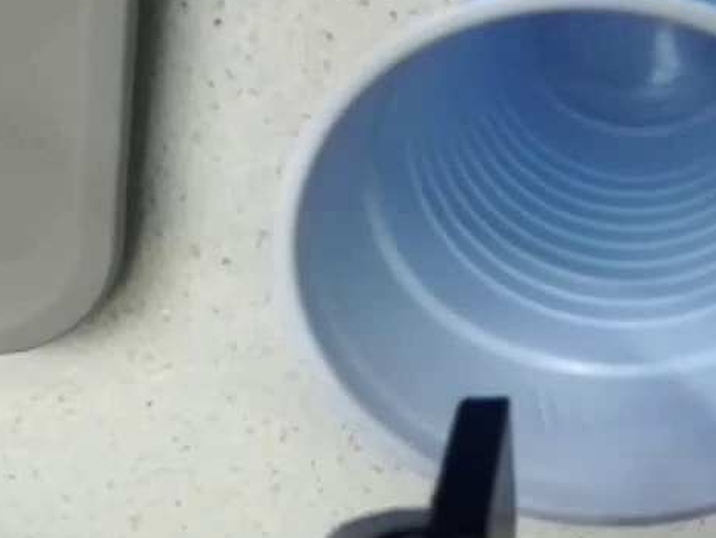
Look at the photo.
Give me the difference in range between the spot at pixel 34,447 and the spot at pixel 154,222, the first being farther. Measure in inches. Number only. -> 2.5
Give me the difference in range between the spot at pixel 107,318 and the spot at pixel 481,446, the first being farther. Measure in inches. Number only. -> 8.3
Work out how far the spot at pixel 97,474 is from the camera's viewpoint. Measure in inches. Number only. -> 15.3
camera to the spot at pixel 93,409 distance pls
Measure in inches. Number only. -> 14.7
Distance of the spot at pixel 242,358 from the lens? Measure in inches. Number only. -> 13.5
